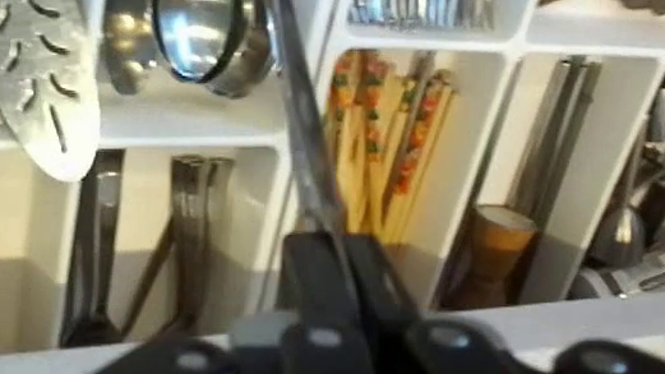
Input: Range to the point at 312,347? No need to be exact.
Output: ~125 mm.
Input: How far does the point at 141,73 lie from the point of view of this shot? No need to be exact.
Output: ~464 mm.
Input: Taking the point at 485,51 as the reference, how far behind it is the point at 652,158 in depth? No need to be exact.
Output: ~160 mm.
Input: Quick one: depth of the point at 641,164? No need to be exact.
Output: ~707 mm.
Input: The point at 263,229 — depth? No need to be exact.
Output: ~531 mm.
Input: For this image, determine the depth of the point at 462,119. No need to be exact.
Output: ~588 mm.
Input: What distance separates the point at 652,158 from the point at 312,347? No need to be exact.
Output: ~626 mm.
